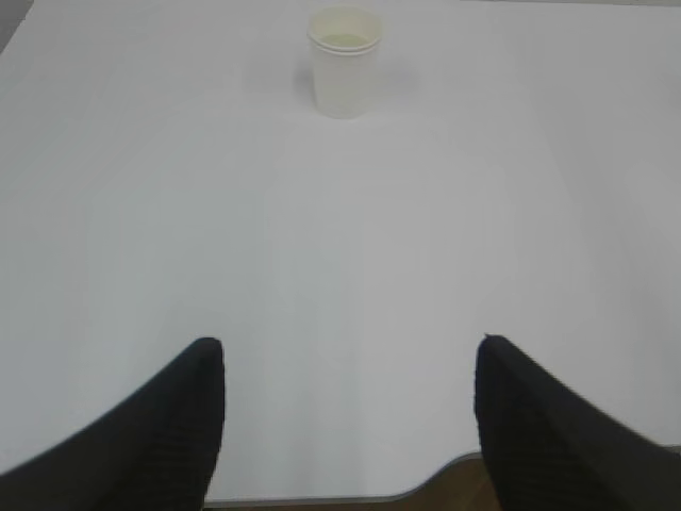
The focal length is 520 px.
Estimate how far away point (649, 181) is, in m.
0.495
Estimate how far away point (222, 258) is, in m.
0.417
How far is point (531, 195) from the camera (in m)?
0.478
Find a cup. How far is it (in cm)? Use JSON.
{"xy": [344, 32], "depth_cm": 49.5}
